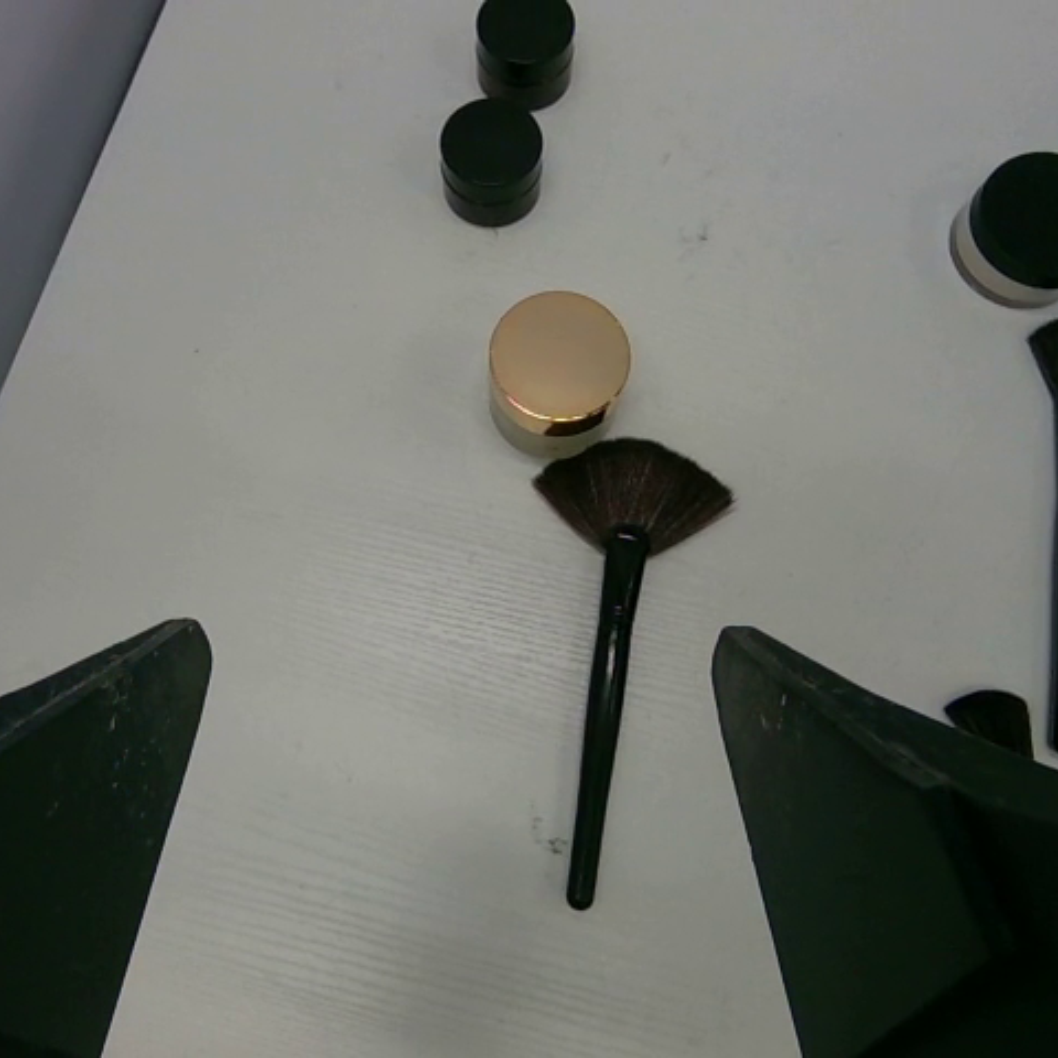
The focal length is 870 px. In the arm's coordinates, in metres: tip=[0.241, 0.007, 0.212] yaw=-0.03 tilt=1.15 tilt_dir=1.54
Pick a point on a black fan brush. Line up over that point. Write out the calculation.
Black fan brush: pixel (616, 620)
Where the gripper would land: (476, 717)
Error right in the image ≈ 0.055 m
Error up in the image ≈ 0.038 m
Image right, in the arm's axes = (cos(yaw), sin(yaw)) = (cos(-0.03), sin(-0.03)) = (1.000, -0.030)
Image up, in the arm's axes = (-sin(yaw), cos(yaw)) = (0.030, 1.000)
Move = error right × image right + error up × image up = 0.055 × (1.000, -0.030) + 0.038 × (0.030, 1.000) = (0.056, 0.036) m
Goal = tip + move = (0.241, 0.007) + (0.056, 0.036) = (0.297, 0.043) m
Distance to move = √(0.056² + 0.036²) = 0.067 m
Already lined up (within 0.02 m)? 0.067 ≥ 0.02, so no
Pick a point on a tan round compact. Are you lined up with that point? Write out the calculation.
Tan round compact: pixel (558, 371)
Where the gripper would land: (476, 717)
Error right in the image ≈ 0.030 m
Error up in the image ≈ 0.127 m
Image right, in the arm's axes = (cos(yaw), sin(yaw)) = (cos(-0.03), sin(-0.03)) = (1.000, -0.030)
Image up, in the arm's axes = (-sin(yaw), cos(yaw)) = (0.030, 1.000)
Move = error right × image right + error up × image up = 0.030 × (1.000, -0.030) + 0.127 × (0.030, 1.000) = (0.034, 0.126) m
Goal = tip + move = (0.241, 0.007) + (0.034, 0.126) = (0.275, 0.133) m
Distance to move = √(0.034² + 0.126²) = 0.131 m
Lined up (within 0.02 m)? 0.131 ≥ 0.02, so no
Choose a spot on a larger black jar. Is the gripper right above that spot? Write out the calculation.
Larger black jar: pixel (1041, 219)
Where the gripper would land: (476, 717)
Error right in the image ≈ 0.239 m
Error up in the image ≈ 0.208 m
Image right, in the arm's axes = (cos(yaw), sin(yaw)) = (cos(-0.03), sin(-0.03)) = (1.000, -0.030)
Image up, in the arm's axes = (-sin(yaw), cos(yaw)) = (0.030, 1.000)
Move = error right × image right + error up × image up = 0.239 × (1.000, -0.030) + 0.208 × (0.030, 1.000) = (0.245, 0.201) m
Goal = tip + move = (0.241, 0.007) + (0.245, 0.201) = (0.486, 0.208) m
Distance to move = √(0.245² + 0.201²) = 0.317 m
Lined up (within 0.02 m)? 0.317 ≥ 0.02, so no
